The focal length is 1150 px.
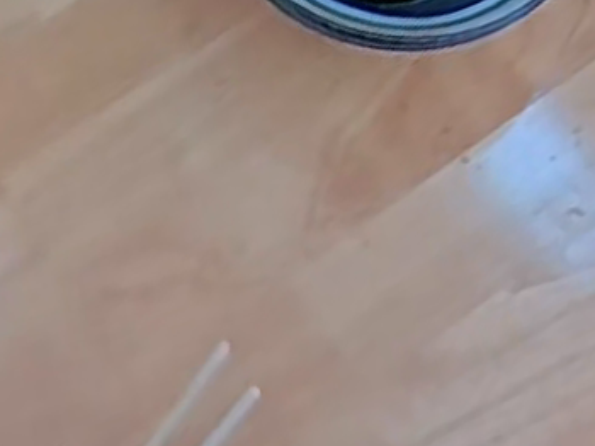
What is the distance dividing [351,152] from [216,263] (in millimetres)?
98

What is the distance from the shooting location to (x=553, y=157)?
647 millimetres

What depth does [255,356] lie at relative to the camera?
61.1cm

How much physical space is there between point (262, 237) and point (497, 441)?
6.42 inches

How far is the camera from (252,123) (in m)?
0.664

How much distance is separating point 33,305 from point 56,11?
188 mm

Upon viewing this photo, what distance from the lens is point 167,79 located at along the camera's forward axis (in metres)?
0.677

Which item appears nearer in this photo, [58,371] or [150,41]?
[58,371]

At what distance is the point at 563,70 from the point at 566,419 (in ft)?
0.654

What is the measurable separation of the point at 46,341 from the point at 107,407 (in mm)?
51

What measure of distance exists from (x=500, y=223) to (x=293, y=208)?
0.374 feet

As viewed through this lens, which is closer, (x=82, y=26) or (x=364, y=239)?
(x=364, y=239)

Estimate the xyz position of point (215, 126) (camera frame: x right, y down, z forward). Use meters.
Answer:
(-0.048, -0.056, 0.665)

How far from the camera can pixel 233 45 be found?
2.234 feet

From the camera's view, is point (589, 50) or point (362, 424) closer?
point (362, 424)

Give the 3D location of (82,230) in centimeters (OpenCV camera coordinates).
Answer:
(-11.9, 0.4, 63.7)

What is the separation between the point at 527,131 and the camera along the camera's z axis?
0.654m

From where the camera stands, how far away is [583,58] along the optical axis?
0.667 meters

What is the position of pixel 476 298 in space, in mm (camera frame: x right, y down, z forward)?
(96, 40, 624)

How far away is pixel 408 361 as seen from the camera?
0.608 metres

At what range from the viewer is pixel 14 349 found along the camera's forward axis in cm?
61.8
